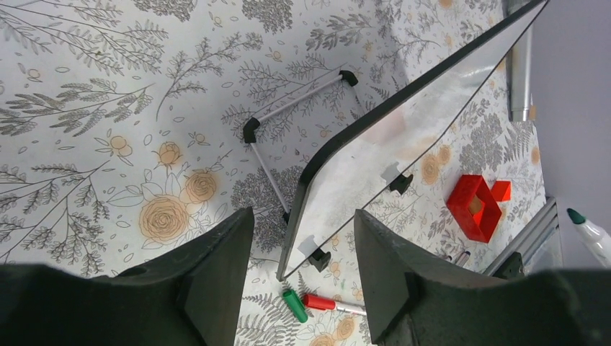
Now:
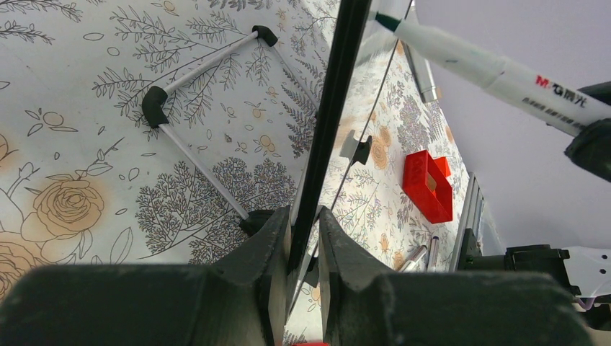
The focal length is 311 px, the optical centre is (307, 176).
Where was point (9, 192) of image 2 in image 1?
[177, 176]
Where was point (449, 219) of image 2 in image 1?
[486, 241]
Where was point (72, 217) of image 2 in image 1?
[200, 193]
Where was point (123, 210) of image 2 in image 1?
[224, 193]
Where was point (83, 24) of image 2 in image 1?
[223, 77]
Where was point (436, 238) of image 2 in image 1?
[468, 253]
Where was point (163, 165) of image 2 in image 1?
[251, 168]
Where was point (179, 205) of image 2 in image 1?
[255, 193]
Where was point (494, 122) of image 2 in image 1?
[596, 155]
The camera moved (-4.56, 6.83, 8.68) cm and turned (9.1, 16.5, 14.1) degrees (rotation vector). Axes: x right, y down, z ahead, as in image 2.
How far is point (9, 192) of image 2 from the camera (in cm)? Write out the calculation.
Same point in image 1: (177, 176)
Lens distortion: small
Without the rotation = (177, 176) rotated by (-9.1, -16.5, -14.1) degrees = (61, 282)
Disparity in y = 282 − 192 = 90 px
Pixels from centre = 282 − 176 = 106 px
Depth = (focal length × move down − pixels from centre × move ahead) / disparity = (311 × 6.83 − 106 × 8.68) / 90 = (2124.13 − 920.08) / 90 = 1204.05 / 90 = 13.4 cm
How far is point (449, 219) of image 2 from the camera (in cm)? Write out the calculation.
Same point in image 1: (486, 241)
Lens distortion: small
Without the rotation = (486, 241) rotated by (-9.1, -16.5, -14.1) degrees = (400, 251)
Disparity in x = 400 − 449 = -49 px
Pixels from centre = 400 − 307 = 93 px
Depth = (focal length × move right − pixels from centre × move ahead) / disparity = (311 × (-4.56) − 93 × 8.68) / (-49) = (-1418.16 − 807.24) / (-49) = -2225.4 / (-49) = 45.4 cm
